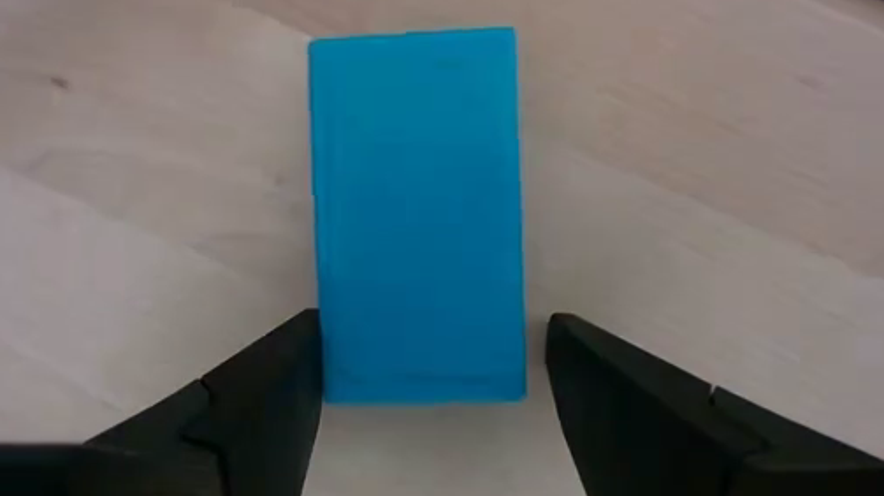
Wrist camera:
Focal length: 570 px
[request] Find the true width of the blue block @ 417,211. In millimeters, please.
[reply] 33 mm
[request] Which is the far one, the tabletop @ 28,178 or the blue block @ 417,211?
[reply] the tabletop
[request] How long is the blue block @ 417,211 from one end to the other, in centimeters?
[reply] 6 cm
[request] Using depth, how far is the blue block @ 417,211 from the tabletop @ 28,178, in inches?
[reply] 3 in
